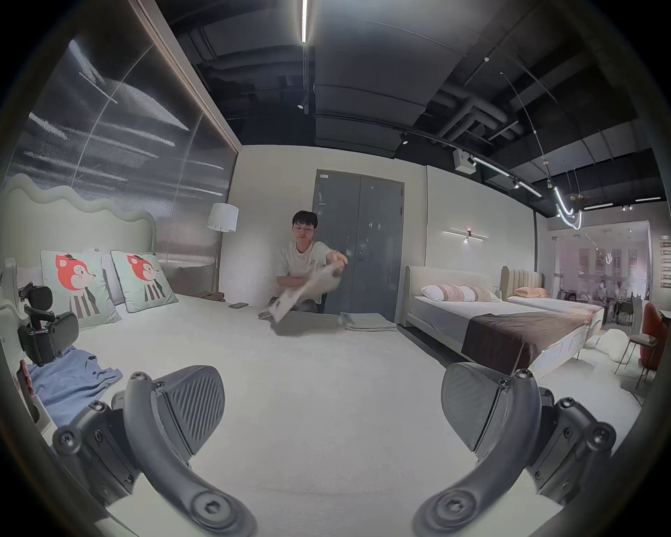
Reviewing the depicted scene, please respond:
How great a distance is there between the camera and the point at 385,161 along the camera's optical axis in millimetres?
2941

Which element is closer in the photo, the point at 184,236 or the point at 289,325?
the point at 289,325

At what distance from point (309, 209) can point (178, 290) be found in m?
2.055

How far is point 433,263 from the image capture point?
300.6 centimetres

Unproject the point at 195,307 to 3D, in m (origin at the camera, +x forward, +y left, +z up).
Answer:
(1.022, 0.871, -0.234)

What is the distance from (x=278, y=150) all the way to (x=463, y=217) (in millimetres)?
3421

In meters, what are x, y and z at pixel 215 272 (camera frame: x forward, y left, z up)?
(2.585, 1.759, -0.042)

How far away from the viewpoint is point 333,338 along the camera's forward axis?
34.30 inches

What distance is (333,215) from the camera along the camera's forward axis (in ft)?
9.433

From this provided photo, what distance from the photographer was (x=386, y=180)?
2.949 m

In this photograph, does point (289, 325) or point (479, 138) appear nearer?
point (289, 325)

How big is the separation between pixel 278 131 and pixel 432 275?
3.443 metres

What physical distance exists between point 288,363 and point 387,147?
3.181m

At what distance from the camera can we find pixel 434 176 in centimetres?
300.2

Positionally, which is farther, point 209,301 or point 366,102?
point 366,102

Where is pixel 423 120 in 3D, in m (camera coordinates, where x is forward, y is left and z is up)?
(2.703, -1.594, 2.691)

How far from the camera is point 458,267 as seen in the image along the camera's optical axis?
3048 millimetres

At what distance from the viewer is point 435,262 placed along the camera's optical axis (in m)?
3.010

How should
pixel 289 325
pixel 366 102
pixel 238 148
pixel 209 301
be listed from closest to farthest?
1. pixel 289 325
2. pixel 209 301
3. pixel 366 102
4. pixel 238 148

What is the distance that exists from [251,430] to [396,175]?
3.479 metres

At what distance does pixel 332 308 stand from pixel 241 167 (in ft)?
8.769

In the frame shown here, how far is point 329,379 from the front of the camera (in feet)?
1.724

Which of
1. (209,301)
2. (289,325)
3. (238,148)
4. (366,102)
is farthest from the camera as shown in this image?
(238,148)
